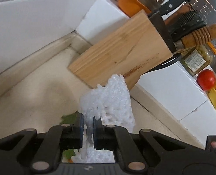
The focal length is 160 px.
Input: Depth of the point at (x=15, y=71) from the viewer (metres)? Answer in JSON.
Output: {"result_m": 0.233}
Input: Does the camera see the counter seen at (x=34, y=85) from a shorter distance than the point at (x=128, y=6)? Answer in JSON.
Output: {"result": true}
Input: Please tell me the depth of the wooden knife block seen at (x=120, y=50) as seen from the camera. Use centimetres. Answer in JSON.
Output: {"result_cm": 33.1}
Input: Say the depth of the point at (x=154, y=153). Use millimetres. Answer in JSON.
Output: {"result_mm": 74}
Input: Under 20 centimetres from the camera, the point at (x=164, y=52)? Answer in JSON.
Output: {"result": false}
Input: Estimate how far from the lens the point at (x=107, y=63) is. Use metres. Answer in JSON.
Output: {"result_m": 0.352}
